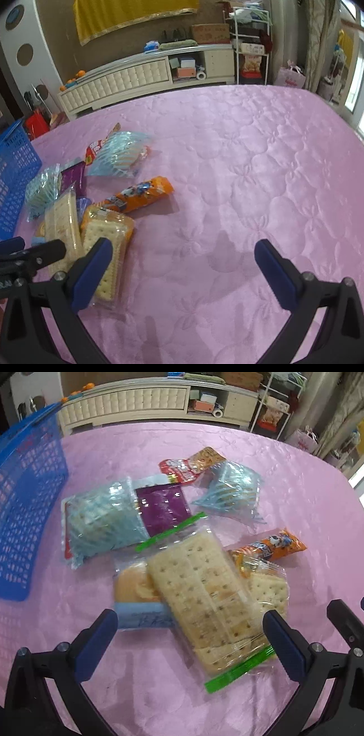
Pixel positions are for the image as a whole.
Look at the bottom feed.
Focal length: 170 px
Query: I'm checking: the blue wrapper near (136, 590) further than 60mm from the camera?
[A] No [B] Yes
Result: [B] Yes
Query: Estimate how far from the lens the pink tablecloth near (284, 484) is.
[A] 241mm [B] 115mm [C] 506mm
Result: [A] 241mm
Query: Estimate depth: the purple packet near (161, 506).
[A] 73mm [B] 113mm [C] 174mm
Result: [C] 174mm
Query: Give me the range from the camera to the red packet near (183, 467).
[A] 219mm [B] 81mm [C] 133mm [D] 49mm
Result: [A] 219mm
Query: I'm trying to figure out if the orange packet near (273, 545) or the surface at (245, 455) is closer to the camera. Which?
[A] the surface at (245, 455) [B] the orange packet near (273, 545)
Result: [B] the orange packet near (273, 545)
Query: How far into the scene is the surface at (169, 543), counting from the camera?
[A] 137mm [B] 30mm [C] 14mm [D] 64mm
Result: [A] 137mm
